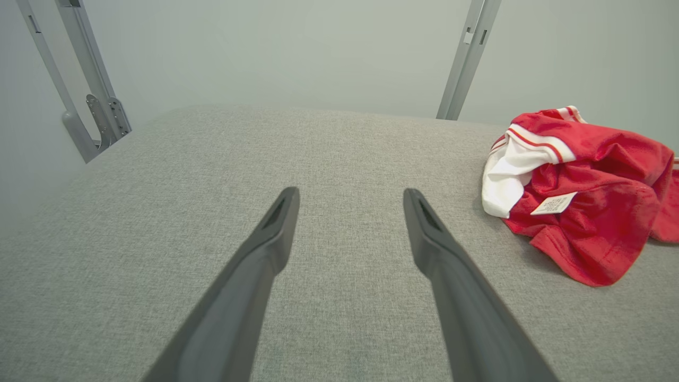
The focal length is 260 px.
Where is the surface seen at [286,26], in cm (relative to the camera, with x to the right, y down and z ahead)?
(-13.2, -39.4, 64.7)

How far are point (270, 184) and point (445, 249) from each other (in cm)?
22.2

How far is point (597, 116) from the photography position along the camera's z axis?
77.4 centimetres

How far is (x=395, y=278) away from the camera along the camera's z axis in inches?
7.91

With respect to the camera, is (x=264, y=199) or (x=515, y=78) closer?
(x=264, y=199)

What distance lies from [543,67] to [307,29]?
2.151 feet

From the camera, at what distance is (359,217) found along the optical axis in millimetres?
244

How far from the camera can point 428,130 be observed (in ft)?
1.366

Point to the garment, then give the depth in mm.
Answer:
(583,196), 207 mm

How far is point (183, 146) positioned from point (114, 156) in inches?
3.14

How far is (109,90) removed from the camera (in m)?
0.739

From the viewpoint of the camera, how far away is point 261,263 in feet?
0.242

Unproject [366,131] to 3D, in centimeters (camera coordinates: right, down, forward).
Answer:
(4.3, -7.7, 38.9)

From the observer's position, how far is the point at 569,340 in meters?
0.176

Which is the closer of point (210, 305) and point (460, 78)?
point (210, 305)

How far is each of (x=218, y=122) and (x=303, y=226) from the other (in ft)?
0.833

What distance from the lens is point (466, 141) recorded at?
15.34 inches

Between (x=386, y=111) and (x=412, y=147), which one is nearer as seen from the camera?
(x=412, y=147)
